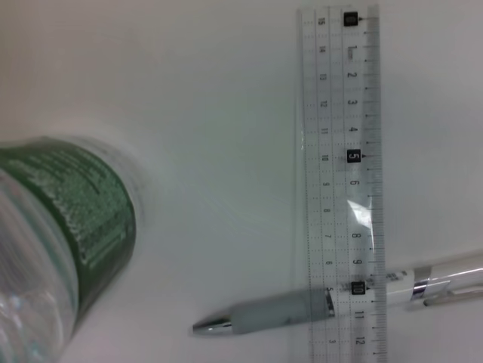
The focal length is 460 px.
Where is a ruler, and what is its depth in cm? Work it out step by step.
Pixel: (341, 182)
Opposite edges: (304, 186), (381, 184)
Apparent span = √((381 - 304)² + (186 - 184)²) = 77 px
Physical span ≈ 2.9 cm
Distance = focal length · physical span / apparent span = 460 · 2.9 / 77 = 17.3 cm
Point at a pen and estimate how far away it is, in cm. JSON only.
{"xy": [317, 306], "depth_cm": 18.4}
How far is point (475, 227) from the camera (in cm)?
17.8
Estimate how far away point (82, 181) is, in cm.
12.6
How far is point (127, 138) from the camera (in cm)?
17.8
